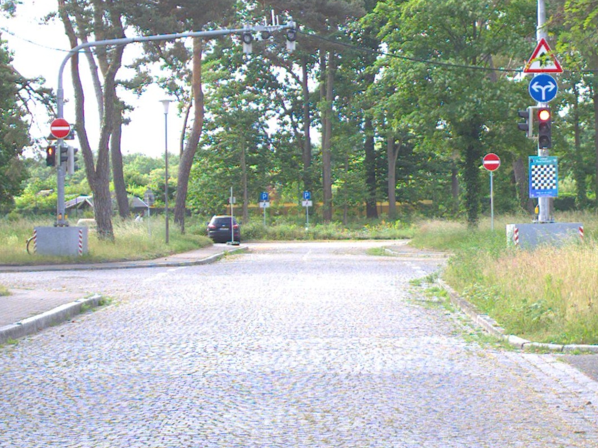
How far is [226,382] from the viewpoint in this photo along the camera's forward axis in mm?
16297

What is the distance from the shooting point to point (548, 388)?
1623 centimetres

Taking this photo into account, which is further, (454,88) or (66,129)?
(454,88)

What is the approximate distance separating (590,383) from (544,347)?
4.29 m

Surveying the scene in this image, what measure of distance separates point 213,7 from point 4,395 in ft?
153

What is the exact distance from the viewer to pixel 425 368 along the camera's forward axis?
17.6m

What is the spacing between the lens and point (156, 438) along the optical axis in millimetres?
12429

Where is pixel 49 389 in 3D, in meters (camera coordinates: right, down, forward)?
(-2.09, 1.38, 16.12)

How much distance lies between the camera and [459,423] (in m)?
13.3

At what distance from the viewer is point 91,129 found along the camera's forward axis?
56831 millimetres

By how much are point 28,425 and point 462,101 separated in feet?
183

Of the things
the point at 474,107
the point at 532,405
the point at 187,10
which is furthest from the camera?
the point at 474,107

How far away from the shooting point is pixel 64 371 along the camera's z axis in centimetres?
1794

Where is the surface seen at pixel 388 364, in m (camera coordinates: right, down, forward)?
(0.84, 1.31, 17.94)

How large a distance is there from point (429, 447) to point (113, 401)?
3662 millimetres

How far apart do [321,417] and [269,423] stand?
17.4 inches

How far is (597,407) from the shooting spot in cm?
1477

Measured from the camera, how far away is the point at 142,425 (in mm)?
13172

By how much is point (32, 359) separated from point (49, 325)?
5.66 m

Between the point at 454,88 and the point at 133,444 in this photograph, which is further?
the point at 454,88

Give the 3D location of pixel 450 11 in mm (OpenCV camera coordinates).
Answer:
(5330, -7405, 67044)

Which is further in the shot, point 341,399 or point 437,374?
point 437,374

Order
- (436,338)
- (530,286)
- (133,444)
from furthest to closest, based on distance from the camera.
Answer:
(530,286) → (436,338) → (133,444)
